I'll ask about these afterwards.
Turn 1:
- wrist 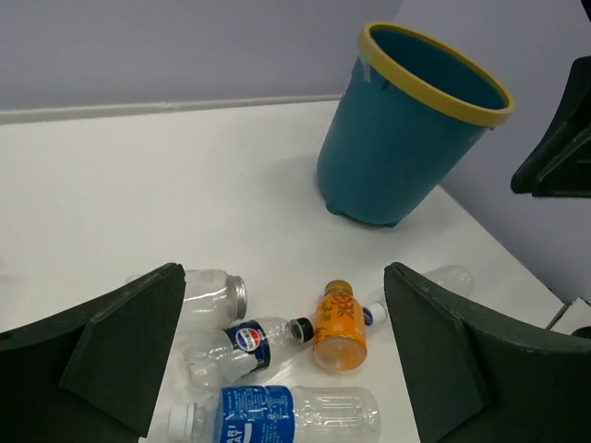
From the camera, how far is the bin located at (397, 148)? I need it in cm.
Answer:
51.3 centimeters
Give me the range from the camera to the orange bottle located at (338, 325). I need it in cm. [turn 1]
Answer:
41.8 centimeters
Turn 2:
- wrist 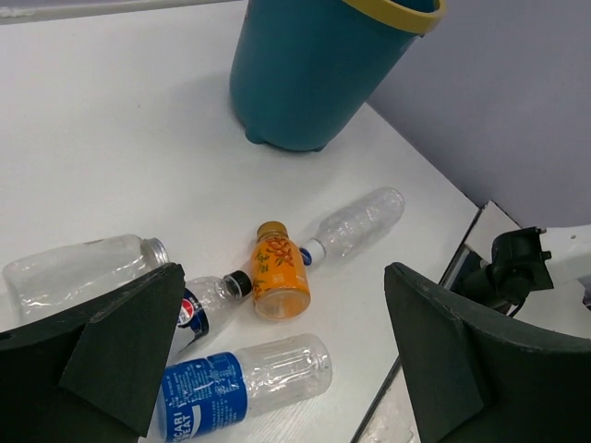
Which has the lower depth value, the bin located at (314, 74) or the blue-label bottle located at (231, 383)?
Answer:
the blue-label bottle
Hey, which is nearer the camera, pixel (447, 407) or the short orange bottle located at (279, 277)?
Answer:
pixel (447, 407)
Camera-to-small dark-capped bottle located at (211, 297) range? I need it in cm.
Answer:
35.8 centimeters
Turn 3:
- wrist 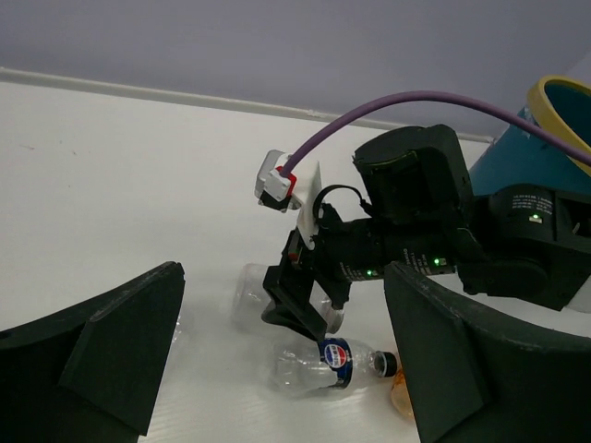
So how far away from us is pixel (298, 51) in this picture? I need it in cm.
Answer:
64.3 centimeters
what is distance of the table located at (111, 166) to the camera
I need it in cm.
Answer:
50.6 centimeters
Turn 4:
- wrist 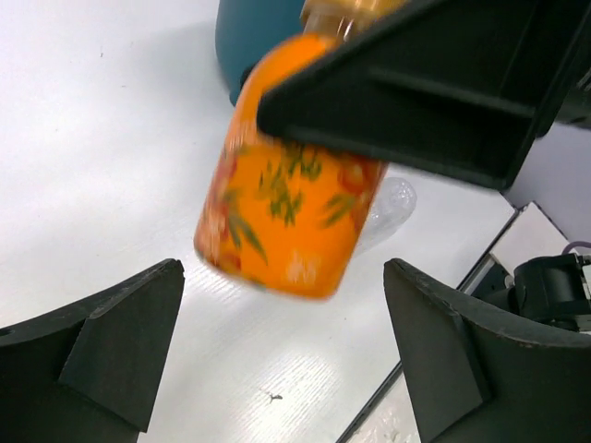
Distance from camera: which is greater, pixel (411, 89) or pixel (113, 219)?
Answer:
pixel (113, 219)
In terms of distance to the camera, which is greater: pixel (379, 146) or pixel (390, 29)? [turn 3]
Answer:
pixel (390, 29)
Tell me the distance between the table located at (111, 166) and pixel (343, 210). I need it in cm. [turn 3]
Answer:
35.7 centimeters
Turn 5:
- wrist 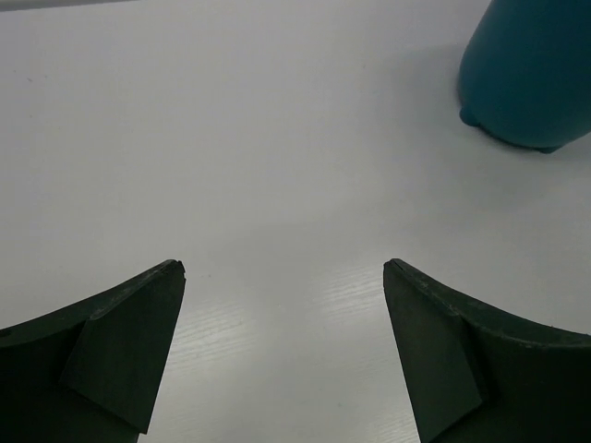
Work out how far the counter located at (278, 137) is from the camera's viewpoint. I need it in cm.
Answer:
47.4 centimeters
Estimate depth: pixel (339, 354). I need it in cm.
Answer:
37.7 centimeters
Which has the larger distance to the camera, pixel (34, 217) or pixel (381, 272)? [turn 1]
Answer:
pixel (381, 272)
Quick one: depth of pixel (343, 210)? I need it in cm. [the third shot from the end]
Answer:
60.5 centimeters
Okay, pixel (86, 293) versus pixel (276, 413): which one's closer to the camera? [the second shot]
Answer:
pixel (86, 293)
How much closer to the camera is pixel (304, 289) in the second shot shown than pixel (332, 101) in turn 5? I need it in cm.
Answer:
12.0 centimeters
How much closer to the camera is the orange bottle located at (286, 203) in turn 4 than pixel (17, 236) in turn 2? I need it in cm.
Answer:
23.2 centimeters
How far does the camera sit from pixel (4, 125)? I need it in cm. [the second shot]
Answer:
41.0 centimeters
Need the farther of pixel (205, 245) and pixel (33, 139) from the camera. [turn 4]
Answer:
pixel (33, 139)
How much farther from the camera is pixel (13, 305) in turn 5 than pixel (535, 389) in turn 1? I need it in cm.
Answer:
30.5 centimeters
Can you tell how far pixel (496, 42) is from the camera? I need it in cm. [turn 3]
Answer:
71.2 centimeters
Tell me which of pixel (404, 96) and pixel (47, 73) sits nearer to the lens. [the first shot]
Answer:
pixel (404, 96)
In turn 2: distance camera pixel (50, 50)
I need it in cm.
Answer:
49.6 centimeters
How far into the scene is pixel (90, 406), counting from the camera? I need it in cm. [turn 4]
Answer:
8.3 centimeters
